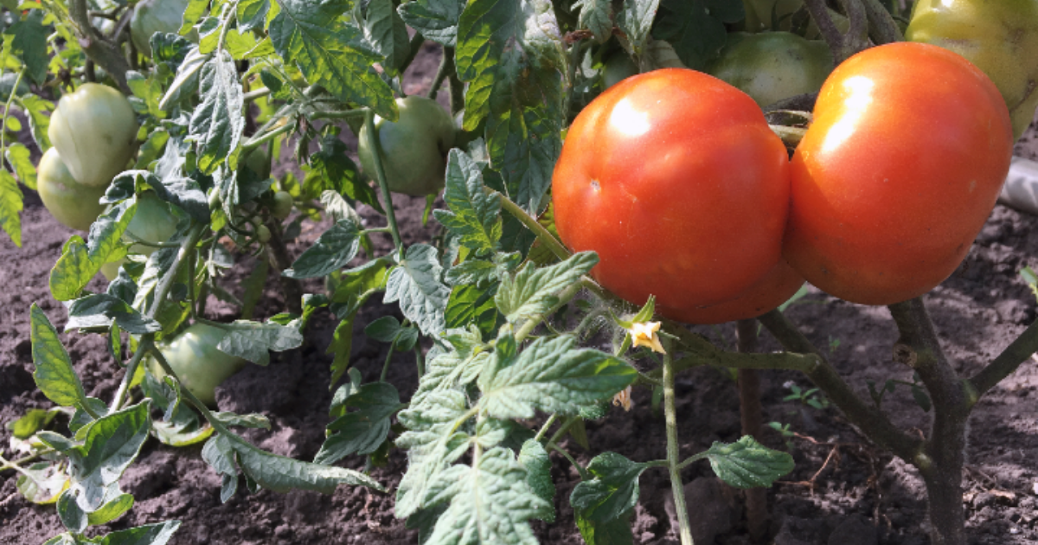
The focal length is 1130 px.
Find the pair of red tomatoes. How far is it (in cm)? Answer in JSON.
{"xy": [770, 208], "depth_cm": 38.3}
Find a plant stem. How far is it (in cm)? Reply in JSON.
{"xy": [382, 180], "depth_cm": 55.6}
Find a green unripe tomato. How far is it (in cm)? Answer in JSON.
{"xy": [772, 66], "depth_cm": 46.3}
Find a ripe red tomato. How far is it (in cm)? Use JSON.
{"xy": [896, 172], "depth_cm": 36.9}
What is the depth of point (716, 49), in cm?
47.9
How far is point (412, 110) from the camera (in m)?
0.590
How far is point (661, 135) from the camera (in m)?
0.381
